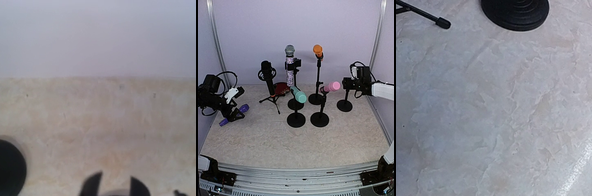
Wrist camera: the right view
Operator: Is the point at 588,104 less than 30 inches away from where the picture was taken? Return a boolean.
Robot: True
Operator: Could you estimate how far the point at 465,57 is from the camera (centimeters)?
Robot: Roughly 31.8 centimeters from the viewpoint.
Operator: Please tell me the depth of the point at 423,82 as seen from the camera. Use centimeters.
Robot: 30.0 centimeters.
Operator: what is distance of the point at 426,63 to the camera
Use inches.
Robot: Depth: 12.2 inches.
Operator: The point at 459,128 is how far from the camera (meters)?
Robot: About 0.287 meters.
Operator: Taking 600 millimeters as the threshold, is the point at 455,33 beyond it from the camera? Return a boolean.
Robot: False
